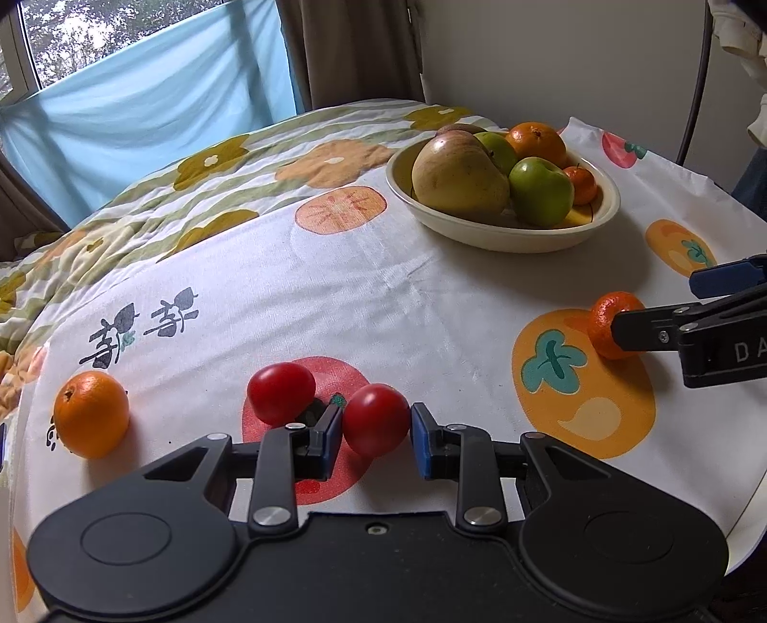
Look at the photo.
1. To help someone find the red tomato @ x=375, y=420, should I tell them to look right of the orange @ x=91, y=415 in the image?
yes
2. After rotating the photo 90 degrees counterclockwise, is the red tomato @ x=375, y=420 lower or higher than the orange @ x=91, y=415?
higher
